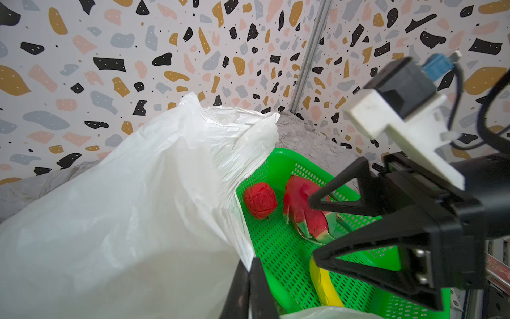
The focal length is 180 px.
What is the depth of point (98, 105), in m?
0.406
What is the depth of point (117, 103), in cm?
42.8
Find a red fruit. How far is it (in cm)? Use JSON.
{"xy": [259, 197], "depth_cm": 36.5}
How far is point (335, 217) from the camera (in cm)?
34.0
